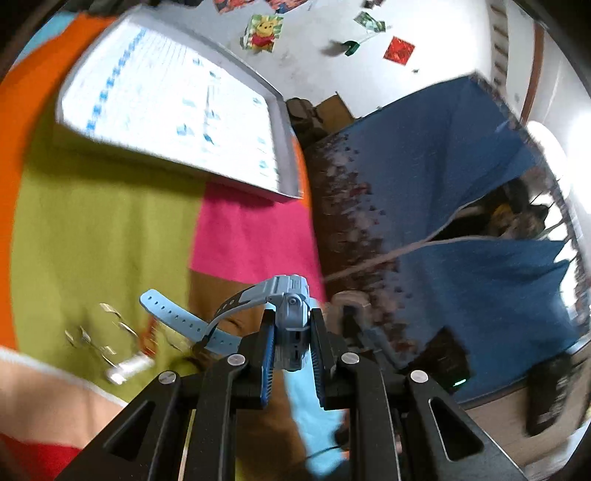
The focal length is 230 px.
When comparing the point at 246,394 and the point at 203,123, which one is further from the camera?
the point at 203,123

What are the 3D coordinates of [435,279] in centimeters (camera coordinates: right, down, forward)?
(57.5, 8.4, 78.1)

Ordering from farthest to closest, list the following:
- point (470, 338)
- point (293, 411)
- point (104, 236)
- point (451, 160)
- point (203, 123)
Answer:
1. point (451, 160)
2. point (470, 338)
3. point (293, 411)
4. point (203, 123)
5. point (104, 236)

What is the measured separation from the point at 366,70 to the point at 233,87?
232.6 centimetres

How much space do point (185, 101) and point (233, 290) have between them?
24.3cm

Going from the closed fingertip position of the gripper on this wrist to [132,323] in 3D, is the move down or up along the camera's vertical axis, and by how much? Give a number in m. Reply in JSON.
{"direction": "down", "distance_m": 0.028}

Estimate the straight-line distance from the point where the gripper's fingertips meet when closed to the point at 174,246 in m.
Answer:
0.156

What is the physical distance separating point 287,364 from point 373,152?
110.7 centimetres

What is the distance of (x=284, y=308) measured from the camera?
0.106 meters

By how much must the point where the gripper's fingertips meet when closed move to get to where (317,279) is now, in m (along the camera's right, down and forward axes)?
(0.057, 0.013, 0.375)

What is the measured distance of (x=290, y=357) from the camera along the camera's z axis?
0.344ft

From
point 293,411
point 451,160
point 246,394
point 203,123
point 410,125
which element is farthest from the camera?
point 410,125

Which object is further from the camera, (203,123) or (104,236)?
(203,123)

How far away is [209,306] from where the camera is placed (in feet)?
0.838

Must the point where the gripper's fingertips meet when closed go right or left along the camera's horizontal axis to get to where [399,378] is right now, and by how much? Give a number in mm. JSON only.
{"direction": "right", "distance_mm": 38}

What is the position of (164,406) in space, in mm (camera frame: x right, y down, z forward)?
(-37, 43, 47)

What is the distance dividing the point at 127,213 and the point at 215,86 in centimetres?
21.7

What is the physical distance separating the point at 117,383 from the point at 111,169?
19.2cm

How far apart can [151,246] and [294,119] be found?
1254 mm

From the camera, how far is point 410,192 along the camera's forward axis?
860 mm

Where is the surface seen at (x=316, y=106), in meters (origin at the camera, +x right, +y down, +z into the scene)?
(0.177, -1.094, 1.375)

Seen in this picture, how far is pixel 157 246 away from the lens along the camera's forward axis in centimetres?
19.7

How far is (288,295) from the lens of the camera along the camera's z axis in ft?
0.358

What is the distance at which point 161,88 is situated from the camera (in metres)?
0.163

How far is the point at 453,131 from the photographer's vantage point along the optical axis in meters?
0.749

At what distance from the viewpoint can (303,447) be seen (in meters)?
0.277

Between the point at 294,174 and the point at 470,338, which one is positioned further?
the point at 470,338
